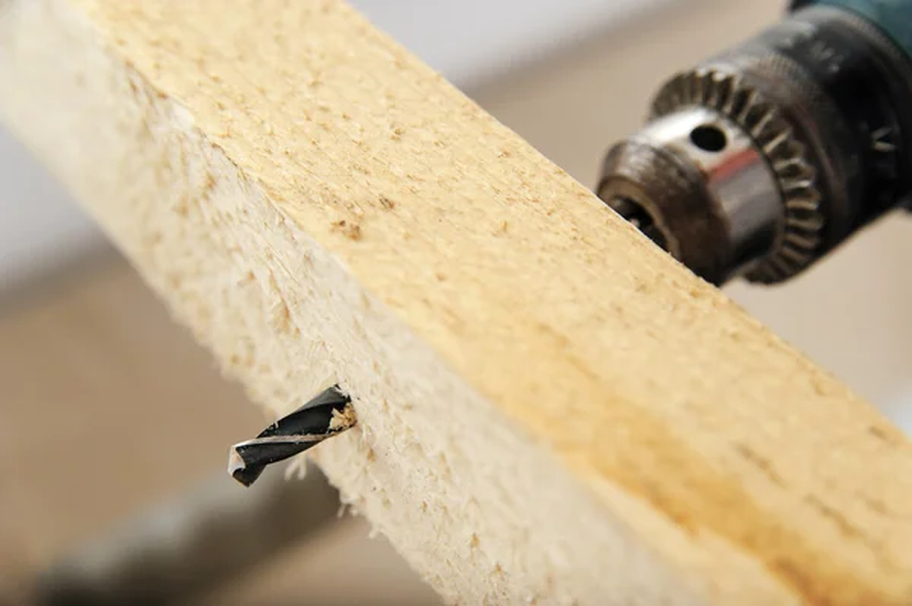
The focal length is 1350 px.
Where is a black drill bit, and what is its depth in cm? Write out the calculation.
Location: (292, 435)
Opposite edges: (228, 471), (350, 400)
Size in pixels = √((350 − 228)² + (471 − 400)²) = 141 px
Physical size ≈ 2.2 cm
Distance from the camera = focal length × physical size ÷ size in pixels = 1350 × 2.2 ÷ 141 = 21.1 cm
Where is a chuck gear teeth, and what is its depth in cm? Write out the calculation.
Location: (774, 152)
Opposite edges: (704, 67), (815, 255)
Size in pixels = √((815 − 704)² + (255 − 67)²) = 218 px
Physical size ≈ 4.4 cm
Distance from the camera = focal length × physical size ÷ size in pixels = 1350 × 4.4 ÷ 218 = 27.2 cm
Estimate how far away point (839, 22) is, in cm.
28.0
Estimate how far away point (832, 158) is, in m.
0.270
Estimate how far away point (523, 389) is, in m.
0.184
